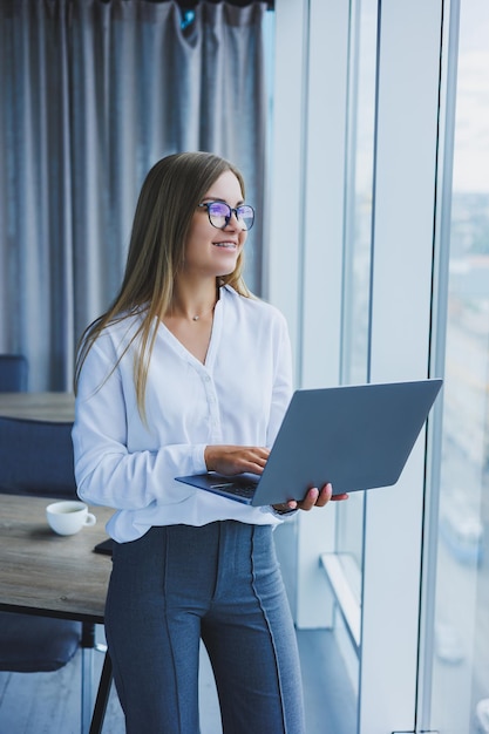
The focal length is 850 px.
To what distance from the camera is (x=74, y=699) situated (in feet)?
8.26

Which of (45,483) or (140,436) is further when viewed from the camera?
(45,483)

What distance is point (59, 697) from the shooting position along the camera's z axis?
99.7 inches

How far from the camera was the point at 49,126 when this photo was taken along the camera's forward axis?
4.45 meters

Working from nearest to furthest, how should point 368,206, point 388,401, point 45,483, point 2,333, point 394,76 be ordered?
1. point 388,401
2. point 394,76
3. point 45,483
4. point 368,206
5. point 2,333

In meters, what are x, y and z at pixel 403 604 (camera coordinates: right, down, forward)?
(0.38, 0.57, 2.03)

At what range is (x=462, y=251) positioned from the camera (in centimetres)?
170

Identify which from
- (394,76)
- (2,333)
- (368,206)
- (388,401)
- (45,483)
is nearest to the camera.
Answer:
(388,401)

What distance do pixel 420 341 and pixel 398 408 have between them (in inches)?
24.8

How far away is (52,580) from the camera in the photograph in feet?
5.46

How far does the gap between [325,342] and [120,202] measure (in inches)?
68.9

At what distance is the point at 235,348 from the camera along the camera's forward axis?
147 centimetres

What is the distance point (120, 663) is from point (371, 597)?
2.79 ft

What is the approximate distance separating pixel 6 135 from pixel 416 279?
3195mm

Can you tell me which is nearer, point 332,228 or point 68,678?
point 68,678

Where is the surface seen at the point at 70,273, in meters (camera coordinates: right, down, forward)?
(-0.91, -0.49, 4.49)

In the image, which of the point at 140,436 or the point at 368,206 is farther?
the point at 368,206

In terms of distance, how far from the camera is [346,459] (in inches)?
50.9

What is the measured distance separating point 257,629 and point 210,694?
1.36 m

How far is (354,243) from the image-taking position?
305 cm

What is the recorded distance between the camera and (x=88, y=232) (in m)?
4.46

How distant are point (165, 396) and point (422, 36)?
99 centimetres

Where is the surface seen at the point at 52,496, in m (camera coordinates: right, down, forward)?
(-0.53, 0.36, 2.35)
